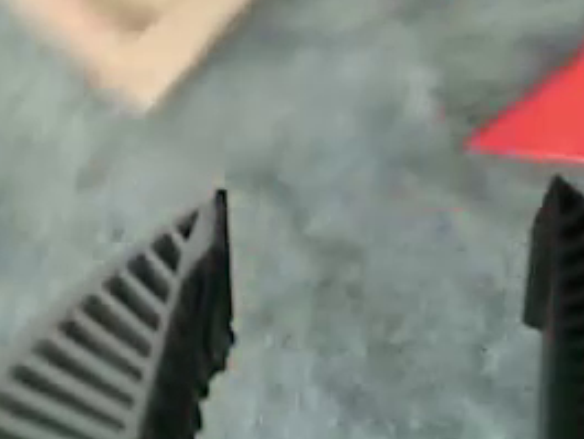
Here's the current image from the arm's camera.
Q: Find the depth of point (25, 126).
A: 19.3 cm
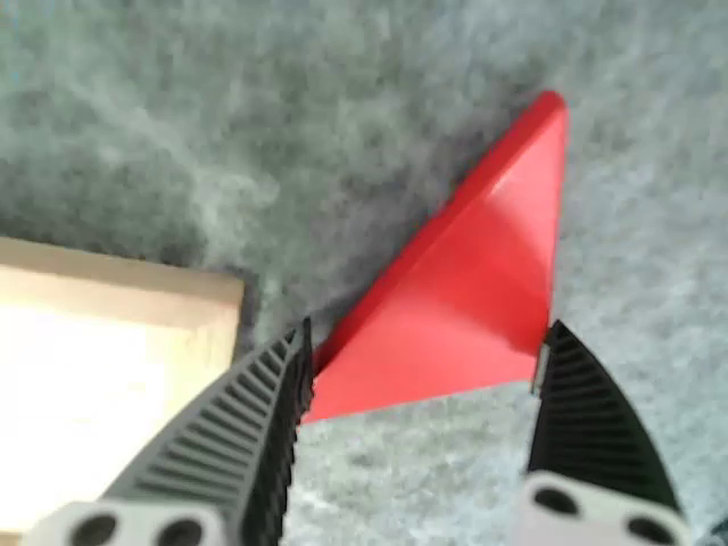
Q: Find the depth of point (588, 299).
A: 12.5 cm
